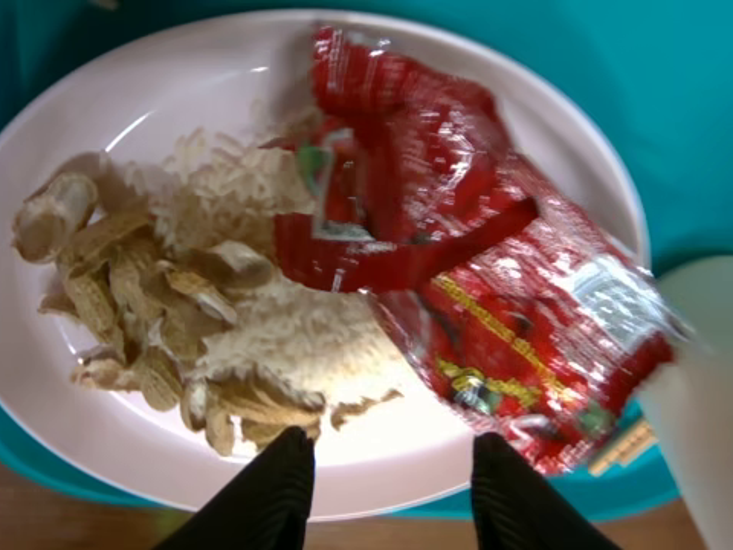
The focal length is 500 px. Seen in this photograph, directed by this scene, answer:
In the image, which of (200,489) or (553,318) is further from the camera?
(200,489)

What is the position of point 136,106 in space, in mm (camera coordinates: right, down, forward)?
(-49, -36, 108)

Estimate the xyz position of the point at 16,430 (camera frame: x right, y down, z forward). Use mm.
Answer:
(-111, 49, 162)

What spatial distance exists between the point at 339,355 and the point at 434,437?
0.242 ft

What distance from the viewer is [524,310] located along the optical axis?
11.8 cm

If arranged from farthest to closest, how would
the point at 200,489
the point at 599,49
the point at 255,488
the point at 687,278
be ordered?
the point at 200,489 → the point at 687,278 → the point at 599,49 → the point at 255,488

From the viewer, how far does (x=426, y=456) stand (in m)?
0.201

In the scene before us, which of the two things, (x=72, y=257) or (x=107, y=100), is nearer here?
(x=107, y=100)

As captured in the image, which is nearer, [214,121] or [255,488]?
[255,488]

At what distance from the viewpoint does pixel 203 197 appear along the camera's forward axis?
0.124 meters

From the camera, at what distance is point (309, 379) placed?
154 mm

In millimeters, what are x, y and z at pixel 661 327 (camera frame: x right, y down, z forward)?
(79, 14, 128)

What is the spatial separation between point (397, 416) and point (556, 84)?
0.417 feet

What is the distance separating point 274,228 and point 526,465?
75 millimetres

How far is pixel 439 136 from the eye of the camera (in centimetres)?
9.4

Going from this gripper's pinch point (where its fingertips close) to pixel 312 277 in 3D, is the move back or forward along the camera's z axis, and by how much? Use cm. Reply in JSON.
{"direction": "forward", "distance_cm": 1.8}

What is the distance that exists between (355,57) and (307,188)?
1.23 inches

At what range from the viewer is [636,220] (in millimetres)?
121

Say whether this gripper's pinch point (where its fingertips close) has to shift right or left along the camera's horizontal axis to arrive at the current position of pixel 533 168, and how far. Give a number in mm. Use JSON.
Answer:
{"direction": "right", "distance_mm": 30}

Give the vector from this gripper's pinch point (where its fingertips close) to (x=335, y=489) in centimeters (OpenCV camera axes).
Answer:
(-1.7, 5.4, 10.8)

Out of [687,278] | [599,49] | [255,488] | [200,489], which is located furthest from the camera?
[200,489]

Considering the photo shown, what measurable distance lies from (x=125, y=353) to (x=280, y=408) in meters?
0.047

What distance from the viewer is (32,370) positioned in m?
0.147

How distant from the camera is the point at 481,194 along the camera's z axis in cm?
10.0

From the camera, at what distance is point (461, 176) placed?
0.318ft

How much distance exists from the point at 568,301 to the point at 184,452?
14.5cm

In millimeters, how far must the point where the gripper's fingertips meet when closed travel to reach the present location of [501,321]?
43
